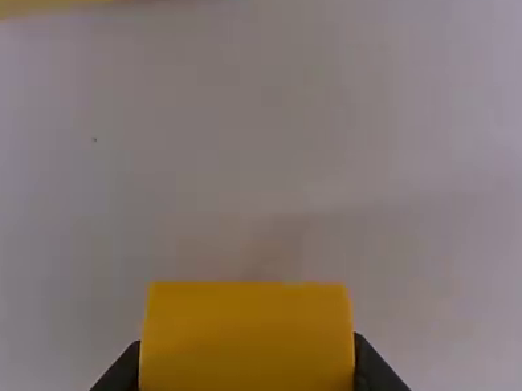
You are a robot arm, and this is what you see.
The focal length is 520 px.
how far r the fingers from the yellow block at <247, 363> Something like 1.6 centimetres.
